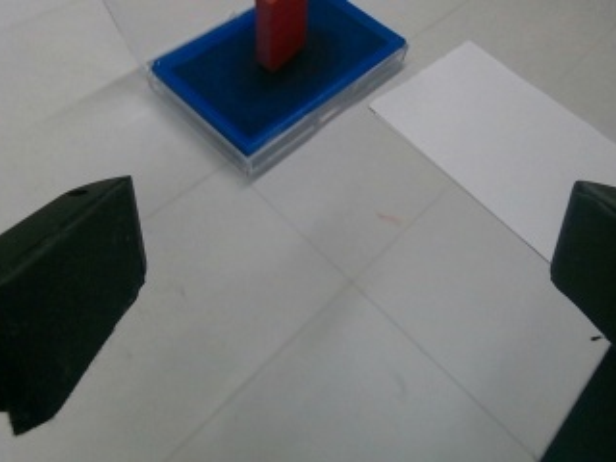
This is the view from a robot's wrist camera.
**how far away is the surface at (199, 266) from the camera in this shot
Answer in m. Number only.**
0.197

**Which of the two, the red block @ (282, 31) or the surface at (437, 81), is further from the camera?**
surface at (437, 81)

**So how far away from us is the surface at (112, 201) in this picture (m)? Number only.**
0.078

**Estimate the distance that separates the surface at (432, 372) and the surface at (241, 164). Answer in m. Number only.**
0.138

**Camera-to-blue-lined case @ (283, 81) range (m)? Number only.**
0.237

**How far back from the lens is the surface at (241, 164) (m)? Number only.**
0.221

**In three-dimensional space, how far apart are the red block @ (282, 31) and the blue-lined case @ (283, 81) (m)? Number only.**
0.026

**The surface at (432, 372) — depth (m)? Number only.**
0.182

